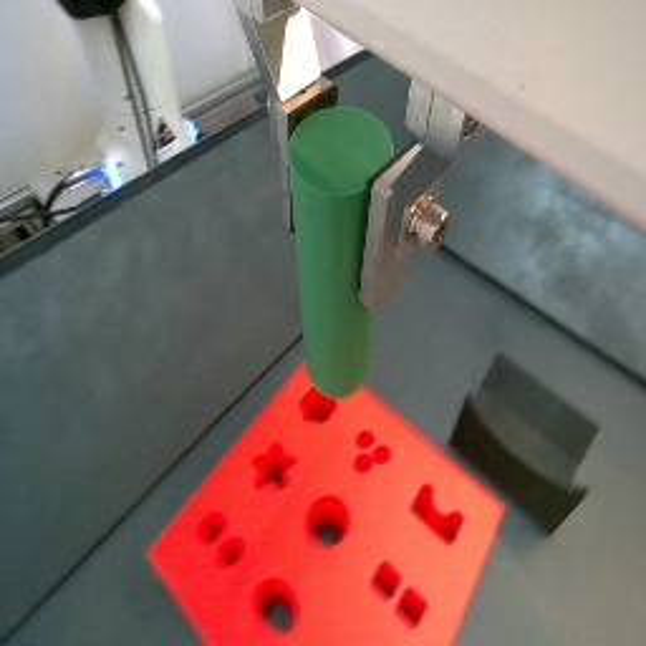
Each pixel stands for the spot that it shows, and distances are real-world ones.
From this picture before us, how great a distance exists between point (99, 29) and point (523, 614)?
67.5cm

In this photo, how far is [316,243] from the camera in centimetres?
12.9

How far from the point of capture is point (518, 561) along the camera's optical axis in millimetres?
388

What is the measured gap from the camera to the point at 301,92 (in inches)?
5.19

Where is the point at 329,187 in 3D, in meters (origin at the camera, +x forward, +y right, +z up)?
(0.116, 0.004, 0.030)

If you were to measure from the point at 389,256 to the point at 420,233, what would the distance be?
0.042ft

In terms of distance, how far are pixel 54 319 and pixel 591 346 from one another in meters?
0.639

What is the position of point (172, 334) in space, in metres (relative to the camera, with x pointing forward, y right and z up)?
(0.437, -0.158, -0.007)

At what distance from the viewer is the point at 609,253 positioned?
518 mm

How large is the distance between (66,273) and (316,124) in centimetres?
35.3

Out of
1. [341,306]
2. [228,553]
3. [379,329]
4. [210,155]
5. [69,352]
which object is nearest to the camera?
[341,306]

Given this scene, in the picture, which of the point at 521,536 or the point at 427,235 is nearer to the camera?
the point at 427,235

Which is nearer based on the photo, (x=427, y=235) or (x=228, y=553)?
(x=427, y=235)

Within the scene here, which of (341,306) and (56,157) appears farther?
(56,157)

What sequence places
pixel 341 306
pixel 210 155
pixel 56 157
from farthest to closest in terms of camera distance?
pixel 56 157 → pixel 210 155 → pixel 341 306

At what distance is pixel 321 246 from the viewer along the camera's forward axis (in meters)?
0.129

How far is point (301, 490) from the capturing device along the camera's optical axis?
372mm

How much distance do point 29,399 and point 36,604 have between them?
0.464 ft

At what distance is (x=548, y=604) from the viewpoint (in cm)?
36.9

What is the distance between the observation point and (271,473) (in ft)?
1.335

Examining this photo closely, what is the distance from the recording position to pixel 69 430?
0.379 metres

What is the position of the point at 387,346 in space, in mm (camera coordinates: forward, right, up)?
(528, 96, -21)

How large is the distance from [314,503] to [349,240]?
281 mm
